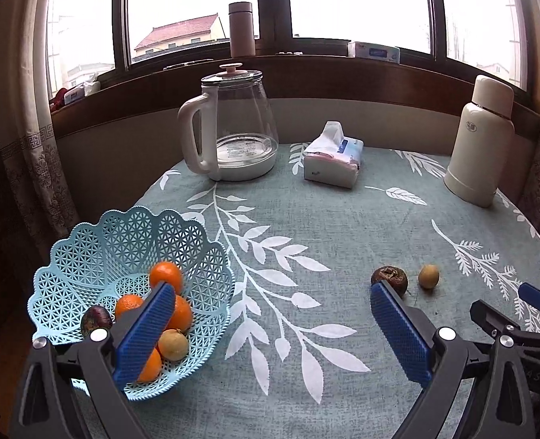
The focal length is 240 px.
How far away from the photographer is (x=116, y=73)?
0.61 m

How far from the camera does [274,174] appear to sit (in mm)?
456

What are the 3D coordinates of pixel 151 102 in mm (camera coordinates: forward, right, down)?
(577, -337, -331)

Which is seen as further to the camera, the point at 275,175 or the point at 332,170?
the point at 275,175

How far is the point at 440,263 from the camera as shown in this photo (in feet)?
0.83

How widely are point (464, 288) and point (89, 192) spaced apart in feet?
3.64

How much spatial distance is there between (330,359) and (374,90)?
0.61 m

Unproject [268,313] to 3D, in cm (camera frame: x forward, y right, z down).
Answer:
(22.4, -0.1, 9.1)

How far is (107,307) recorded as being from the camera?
0.687 feet

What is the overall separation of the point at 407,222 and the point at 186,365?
1.071 ft

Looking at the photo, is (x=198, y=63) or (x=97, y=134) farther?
(x=97, y=134)

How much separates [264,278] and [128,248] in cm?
16.7

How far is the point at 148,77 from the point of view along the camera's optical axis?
53.3 cm

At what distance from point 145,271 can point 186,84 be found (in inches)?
20.37

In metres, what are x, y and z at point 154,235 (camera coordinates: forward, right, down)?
(0.267, -0.137, 0.019)

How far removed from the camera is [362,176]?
433 millimetres

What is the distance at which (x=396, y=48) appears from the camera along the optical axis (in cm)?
44.7

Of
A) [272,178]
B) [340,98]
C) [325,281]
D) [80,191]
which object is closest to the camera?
[325,281]

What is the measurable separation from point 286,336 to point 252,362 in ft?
0.13

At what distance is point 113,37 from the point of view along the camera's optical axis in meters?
0.53

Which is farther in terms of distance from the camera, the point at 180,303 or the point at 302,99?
the point at 302,99

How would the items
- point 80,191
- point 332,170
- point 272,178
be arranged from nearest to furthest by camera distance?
point 332,170 < point 272,178 < point 80,191

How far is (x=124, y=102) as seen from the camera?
1.887 ft
